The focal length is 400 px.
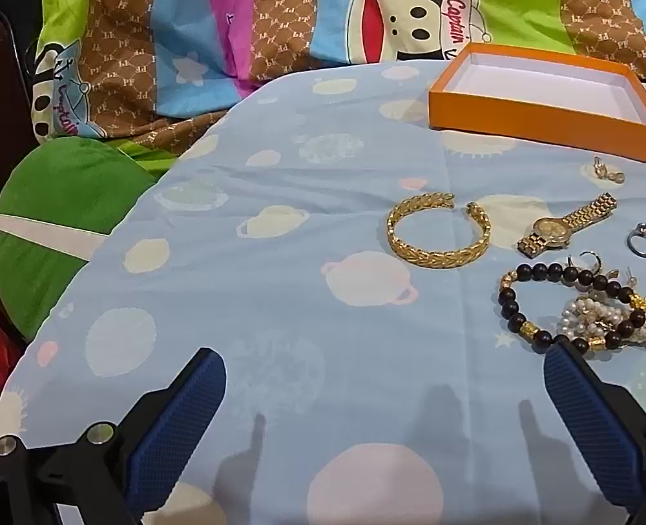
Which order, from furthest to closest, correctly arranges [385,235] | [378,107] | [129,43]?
[129,43], [378,107], [385,235]

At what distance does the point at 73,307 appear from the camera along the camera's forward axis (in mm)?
221

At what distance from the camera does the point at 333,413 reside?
0.492 ft

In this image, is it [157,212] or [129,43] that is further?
[129,43]

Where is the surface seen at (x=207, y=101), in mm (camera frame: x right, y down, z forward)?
(-193, -254, 586)

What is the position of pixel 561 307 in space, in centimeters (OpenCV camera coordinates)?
(11.0, 2.3, 16.1)

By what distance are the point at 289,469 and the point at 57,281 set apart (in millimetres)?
433

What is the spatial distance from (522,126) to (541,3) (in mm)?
373

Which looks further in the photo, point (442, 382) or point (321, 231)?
point (321, 231)

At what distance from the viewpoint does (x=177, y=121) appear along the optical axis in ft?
1.890

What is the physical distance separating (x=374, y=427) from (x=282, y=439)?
36mm

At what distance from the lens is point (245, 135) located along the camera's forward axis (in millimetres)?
354

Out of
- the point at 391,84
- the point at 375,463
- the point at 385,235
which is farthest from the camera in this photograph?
the point at 391,84

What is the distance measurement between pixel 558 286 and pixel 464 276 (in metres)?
0.049

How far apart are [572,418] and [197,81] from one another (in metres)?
0.663

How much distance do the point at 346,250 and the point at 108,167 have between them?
1.327ft

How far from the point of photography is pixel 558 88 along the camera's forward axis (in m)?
0.346

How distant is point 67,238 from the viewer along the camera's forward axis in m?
0.423

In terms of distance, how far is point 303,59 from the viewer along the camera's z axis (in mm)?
540

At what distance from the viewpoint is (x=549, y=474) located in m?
0.111

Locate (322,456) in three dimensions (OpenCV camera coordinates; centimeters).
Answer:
(-0.2, 7.3, 13.7)

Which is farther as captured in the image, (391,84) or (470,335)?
(391,84)

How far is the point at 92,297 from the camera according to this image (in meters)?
0.225
